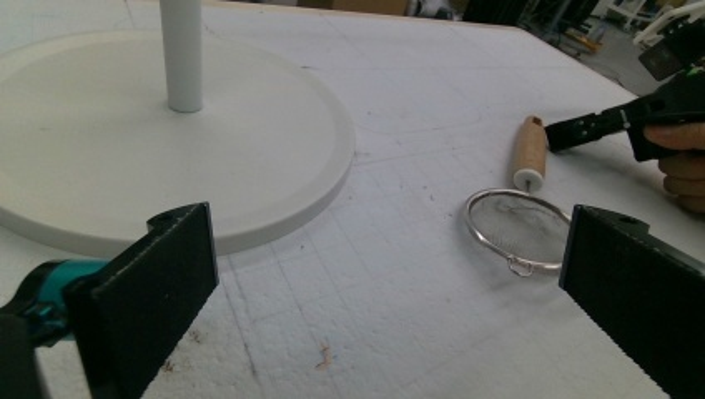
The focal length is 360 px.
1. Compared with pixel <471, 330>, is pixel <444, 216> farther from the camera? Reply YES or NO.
YES
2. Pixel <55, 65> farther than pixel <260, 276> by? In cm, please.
5.4cm more distance.
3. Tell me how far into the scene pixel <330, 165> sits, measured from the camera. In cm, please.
Around 22.0cm.
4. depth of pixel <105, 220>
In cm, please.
That's 15.2cm.
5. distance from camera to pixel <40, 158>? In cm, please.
Around 16.7cm.
